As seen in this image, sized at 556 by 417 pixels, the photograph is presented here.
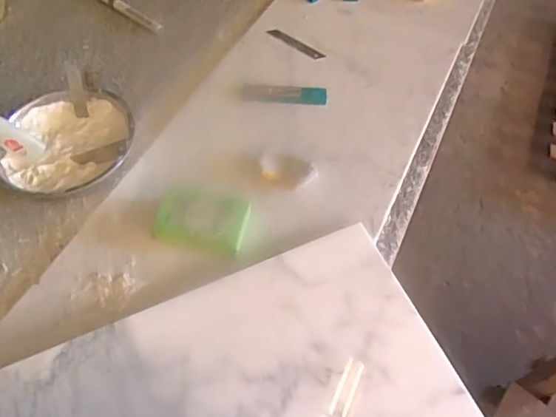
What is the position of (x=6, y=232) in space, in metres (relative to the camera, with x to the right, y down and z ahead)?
(-0.305, 0.027, 0.540)

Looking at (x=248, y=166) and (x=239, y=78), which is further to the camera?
(x=239, y=78)

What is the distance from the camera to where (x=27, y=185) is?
52.9 cm

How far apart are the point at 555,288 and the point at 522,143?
526mm

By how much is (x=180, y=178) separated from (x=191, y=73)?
0.670 feet

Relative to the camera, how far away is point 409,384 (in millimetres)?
460

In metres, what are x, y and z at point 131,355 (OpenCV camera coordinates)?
(-0.134, 0.134, 0.438)

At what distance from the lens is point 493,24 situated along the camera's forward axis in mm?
1949

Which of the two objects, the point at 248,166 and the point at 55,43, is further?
the point at 55,43

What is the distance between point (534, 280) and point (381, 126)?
0.981 metres

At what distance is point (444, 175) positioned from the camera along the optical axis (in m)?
1.568

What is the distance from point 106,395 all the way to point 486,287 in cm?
116.1

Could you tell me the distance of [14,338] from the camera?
468 millimetres

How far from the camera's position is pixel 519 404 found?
95.8 cm

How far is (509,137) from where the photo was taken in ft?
5.396

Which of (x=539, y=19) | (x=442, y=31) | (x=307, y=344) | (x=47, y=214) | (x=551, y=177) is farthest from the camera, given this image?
(x=539, y=19)

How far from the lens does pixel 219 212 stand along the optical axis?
525 millimetres

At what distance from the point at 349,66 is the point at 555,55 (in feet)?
5.121

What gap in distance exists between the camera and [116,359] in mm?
435

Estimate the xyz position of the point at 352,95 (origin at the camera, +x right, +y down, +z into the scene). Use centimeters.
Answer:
(10.3, -15.6, 66.4)

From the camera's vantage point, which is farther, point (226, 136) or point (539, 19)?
point (539, 19)

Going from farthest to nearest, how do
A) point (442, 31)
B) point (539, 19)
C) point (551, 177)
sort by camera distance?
point (539, 19) > point (551, 177) > point (442, 31)

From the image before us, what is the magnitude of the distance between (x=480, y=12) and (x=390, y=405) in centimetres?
64.3
